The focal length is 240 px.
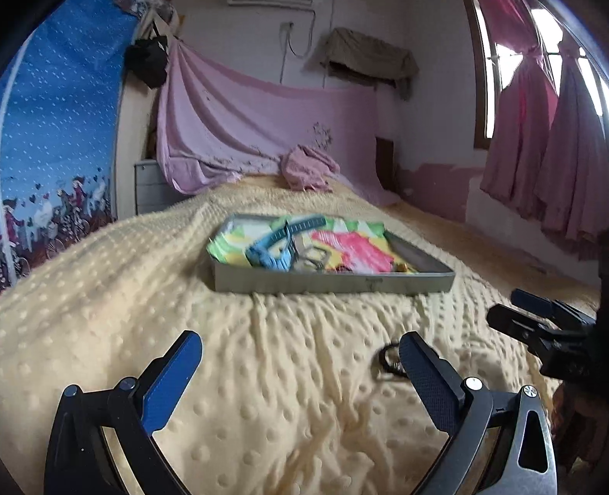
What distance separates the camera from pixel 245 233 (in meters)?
0.435

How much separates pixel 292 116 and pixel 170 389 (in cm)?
186.6

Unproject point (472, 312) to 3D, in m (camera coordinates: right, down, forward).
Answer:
(0.238, 0.086, 0.265)

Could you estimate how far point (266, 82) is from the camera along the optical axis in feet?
4.922

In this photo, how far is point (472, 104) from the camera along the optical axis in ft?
3.232

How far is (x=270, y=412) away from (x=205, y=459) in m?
0.054

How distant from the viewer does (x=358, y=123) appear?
68.18 inches

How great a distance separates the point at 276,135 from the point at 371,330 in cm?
165.2

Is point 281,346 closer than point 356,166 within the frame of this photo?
Yes

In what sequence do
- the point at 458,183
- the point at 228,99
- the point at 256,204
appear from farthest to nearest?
the point at 228,99 → the point at 458,183 → the point at 256,204

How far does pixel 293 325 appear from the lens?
201mm

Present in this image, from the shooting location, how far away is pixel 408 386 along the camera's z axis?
6.09 inches

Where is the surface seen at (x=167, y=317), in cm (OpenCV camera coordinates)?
(-11.7, 5.8, 17.3)

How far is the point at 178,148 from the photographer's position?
121.8 cm

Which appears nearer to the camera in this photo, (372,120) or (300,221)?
(300,221)

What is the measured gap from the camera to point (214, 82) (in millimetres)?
1353

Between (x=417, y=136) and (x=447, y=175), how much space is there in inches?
19.13

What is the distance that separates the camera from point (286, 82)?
1.558 metres

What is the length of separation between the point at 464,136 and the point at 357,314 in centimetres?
150.7

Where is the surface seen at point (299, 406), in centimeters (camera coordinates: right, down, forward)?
(-0.3, 10.7, 13.5)

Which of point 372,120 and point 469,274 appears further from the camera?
point 372,120

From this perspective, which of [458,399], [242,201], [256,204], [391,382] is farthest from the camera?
[242,201]

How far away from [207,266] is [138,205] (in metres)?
1.340
